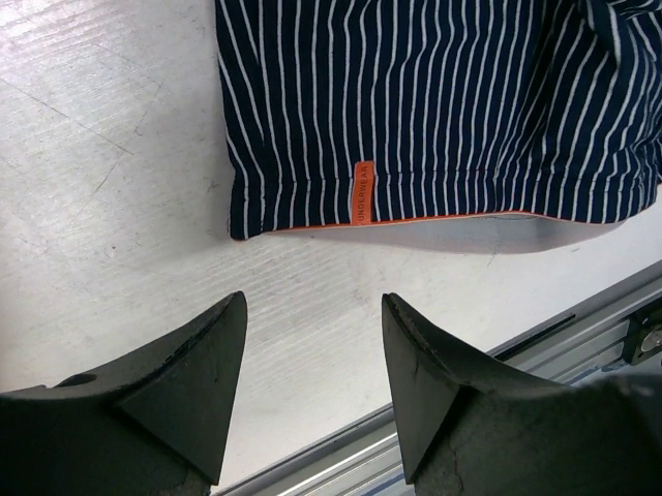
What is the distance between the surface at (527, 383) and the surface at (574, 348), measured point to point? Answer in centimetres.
32.7 cm.
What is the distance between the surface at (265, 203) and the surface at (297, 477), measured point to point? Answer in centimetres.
22.3 cm.
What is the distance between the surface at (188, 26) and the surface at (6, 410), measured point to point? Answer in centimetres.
12.9 cm.
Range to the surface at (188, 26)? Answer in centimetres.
13.2 cm.
